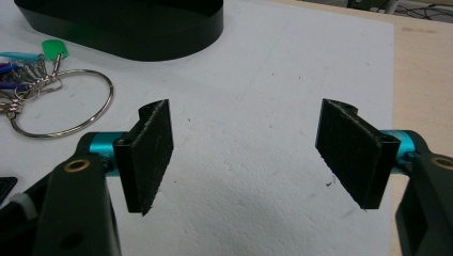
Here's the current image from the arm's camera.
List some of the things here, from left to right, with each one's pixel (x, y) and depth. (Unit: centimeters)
metal ring with keys: [43, 81], 22.1 cm
black oval tray: [139, 30], 29.6 cm

